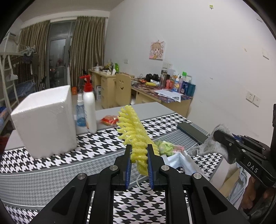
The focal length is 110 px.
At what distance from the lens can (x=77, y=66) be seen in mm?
2722

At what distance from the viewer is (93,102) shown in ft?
1.015

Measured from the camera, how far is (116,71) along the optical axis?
238.2 cm

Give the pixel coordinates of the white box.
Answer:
(44, 121)

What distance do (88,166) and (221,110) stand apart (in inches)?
47.28

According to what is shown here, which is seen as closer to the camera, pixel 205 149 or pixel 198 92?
pixel 205 149

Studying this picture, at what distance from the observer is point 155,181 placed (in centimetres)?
7.0

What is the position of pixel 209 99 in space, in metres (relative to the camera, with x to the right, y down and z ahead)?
(0.771, -0.221, 0.959)

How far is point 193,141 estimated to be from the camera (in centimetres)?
38.6

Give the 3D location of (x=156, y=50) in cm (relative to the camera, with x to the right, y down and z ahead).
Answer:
(26.9, -105.5, 136.2)

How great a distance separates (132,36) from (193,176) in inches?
95.09

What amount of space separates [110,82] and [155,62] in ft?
2.692

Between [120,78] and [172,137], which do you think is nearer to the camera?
[172,137]

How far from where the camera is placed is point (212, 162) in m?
0.288

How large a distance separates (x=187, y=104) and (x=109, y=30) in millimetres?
3399

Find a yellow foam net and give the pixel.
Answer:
(133, 127)

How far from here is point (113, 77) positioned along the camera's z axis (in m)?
1.722

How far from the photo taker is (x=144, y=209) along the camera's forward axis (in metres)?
0.164

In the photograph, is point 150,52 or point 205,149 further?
point 150,52
